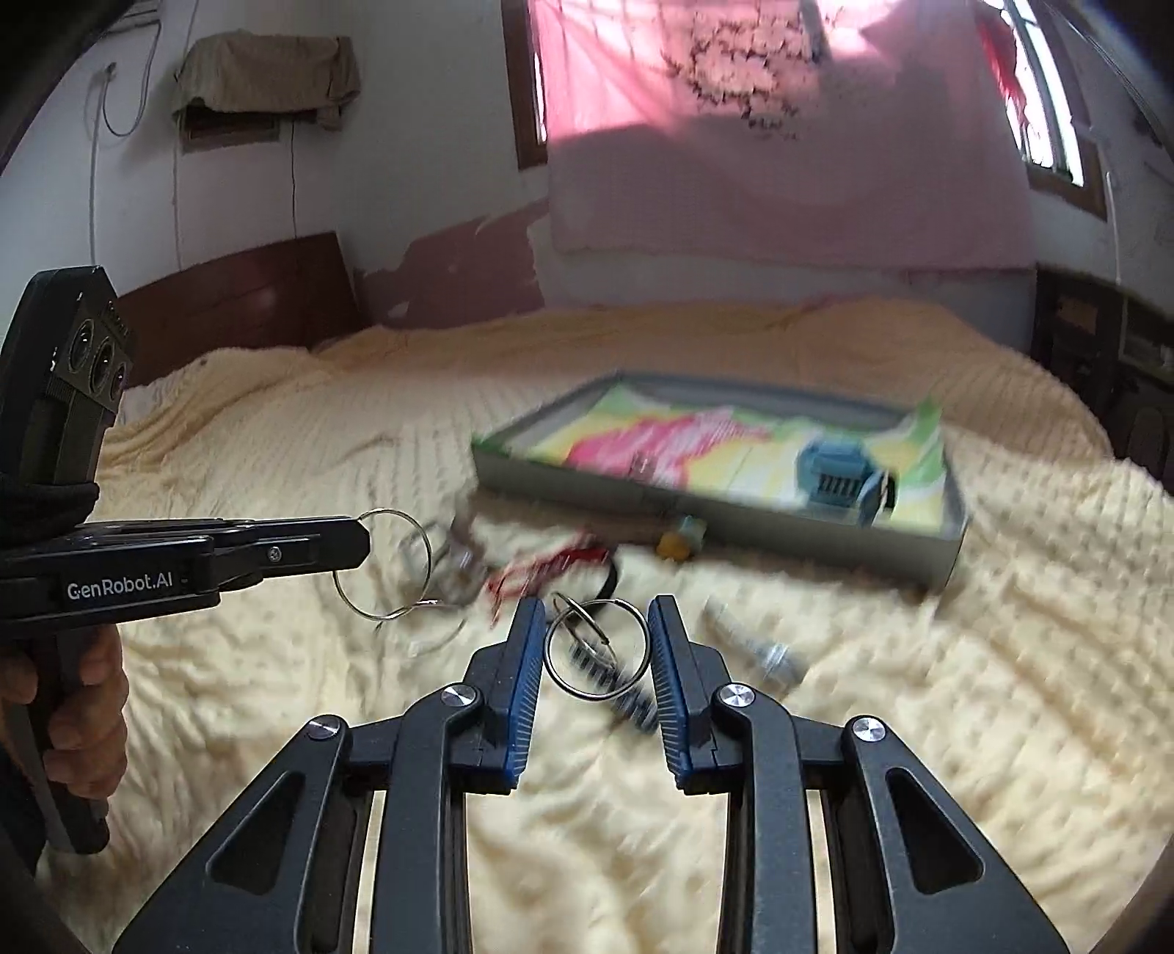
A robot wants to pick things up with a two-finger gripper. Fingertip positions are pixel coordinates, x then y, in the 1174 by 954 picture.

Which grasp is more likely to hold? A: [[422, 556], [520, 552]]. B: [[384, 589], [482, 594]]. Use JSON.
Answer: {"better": "A", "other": "slips"}

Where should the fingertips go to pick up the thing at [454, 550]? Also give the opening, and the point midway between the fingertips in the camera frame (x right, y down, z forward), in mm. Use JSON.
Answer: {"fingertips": [[433, 569], [504, 558]], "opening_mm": 44, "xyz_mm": [-71, 40, 255]}

